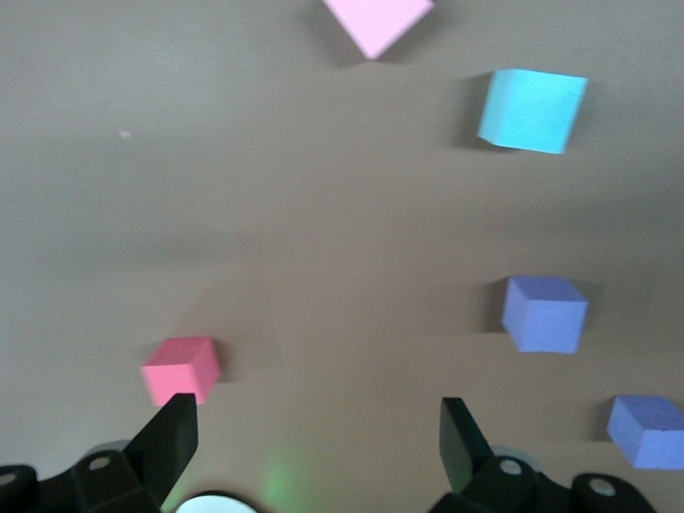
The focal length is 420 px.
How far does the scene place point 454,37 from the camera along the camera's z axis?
0.379 meters

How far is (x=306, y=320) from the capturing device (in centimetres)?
50.9

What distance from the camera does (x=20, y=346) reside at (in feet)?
1.811

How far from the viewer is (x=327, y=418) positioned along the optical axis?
569mm

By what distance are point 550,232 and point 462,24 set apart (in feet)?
0.758

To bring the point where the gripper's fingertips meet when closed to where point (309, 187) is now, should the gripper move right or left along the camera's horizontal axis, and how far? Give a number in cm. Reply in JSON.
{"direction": "left", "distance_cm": 2.8}

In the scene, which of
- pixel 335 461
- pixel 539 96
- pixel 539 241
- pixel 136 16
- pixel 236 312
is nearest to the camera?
pixel 539 96

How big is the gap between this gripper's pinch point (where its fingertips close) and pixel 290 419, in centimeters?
44.4

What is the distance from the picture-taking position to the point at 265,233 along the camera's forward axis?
1.531ft

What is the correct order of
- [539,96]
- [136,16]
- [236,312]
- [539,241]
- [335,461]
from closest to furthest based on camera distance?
[539,96]
[136,16]
[539,241]
[236,312]
[335,461]

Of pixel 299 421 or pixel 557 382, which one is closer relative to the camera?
pixel 557 382

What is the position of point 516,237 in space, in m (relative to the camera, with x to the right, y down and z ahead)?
(0.188, -0.026, 0.453)

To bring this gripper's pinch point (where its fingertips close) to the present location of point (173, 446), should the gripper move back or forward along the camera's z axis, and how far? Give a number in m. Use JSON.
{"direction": "back", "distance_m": 0.033}

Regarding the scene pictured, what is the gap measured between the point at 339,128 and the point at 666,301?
42.1 cm

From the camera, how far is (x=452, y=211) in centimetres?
44.5

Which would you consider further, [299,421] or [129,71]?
[299,421]

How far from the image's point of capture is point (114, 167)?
17.57 inches

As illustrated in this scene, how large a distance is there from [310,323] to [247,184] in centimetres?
18.3

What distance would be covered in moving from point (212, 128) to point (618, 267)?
467 millimetres

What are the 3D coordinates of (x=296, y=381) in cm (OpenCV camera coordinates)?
(-6.4, 15.8, 54.7)

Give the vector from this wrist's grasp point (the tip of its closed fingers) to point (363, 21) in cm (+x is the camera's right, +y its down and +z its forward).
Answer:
(2.5, -25.2, 16.2)

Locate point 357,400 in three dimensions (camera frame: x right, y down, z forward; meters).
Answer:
(0.016, 0.186, 0.554)

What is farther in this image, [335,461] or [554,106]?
[335,461]

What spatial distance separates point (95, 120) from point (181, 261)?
0.564ft

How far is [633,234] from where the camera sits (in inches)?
17.48

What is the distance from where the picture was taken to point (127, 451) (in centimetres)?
11.5

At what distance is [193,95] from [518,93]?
305 mm
